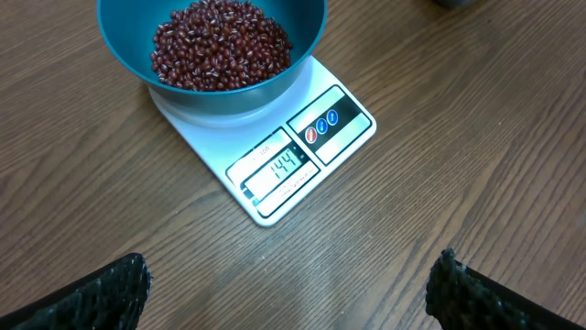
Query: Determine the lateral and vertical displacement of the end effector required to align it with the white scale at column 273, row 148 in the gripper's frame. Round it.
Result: The in-plane displacement from the gripper axis to the white scale at column 273, row 148 amounts to 2 centimeters to the left and 3 centimeters down.
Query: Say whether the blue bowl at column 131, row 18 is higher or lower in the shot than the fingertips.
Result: In the shot, the blue bowl at column 131, row 18 appears higher than the fingertips.
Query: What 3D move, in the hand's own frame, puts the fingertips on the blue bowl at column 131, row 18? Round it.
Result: My fingers reach the blue bowl at column 131, row 18 once I move 13 centimeters to the left, 7 centimeters up and 20 centimeters forward.
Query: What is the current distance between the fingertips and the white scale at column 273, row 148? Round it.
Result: Right now, the white scale at column 273, row 148 is 18 centimeters from the gripper tips.
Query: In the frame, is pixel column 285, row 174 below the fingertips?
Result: No.
